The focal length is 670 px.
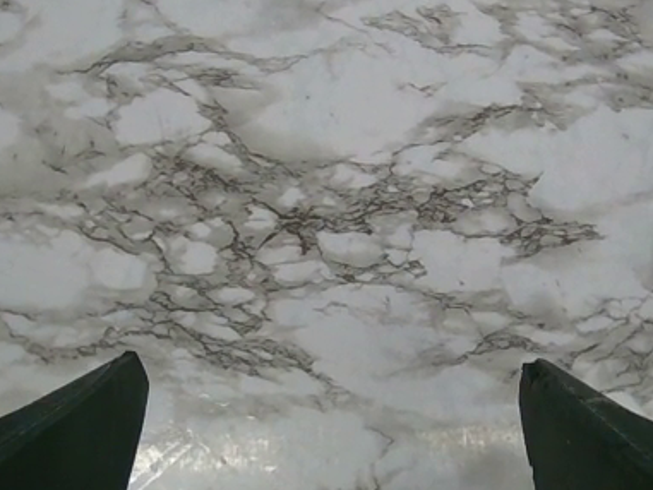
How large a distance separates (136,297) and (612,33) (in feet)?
1.264

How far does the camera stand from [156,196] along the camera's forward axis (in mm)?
414

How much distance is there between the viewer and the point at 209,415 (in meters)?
0.366

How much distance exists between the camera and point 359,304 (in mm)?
397

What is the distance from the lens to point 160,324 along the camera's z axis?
0.383 m

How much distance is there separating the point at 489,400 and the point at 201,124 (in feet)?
0.808

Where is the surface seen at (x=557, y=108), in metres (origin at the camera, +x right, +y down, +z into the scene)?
(0.160, -0.094, 0.463)

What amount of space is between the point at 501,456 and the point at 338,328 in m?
0.118

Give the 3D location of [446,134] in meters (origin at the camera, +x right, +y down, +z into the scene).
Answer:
(0.080, -0.073, 0.448)

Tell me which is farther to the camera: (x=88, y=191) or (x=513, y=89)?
(x=513, y=89)

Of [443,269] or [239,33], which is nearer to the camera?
[443,269]

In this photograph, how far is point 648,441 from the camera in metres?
0.092

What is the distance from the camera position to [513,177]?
44.0cm

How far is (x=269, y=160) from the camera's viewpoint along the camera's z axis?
0.429m

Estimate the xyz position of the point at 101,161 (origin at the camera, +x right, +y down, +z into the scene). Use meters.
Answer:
(-0.137, -0.050, 0.420)

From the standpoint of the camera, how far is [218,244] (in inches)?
15.94

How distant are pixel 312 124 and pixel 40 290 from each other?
19.3 cm

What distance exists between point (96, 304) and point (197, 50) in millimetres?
183

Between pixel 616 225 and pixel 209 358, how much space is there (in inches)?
10.72

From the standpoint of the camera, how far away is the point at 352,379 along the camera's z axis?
37.9 centimetres

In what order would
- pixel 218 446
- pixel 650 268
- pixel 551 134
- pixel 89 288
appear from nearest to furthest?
pixel 218 446 < pixel 89 288 < pixel 650 268 < pixel 551 134

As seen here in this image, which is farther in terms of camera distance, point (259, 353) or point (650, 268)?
point (650, 268)

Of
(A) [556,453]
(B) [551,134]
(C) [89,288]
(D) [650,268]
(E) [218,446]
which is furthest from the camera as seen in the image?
(B) [551,134]
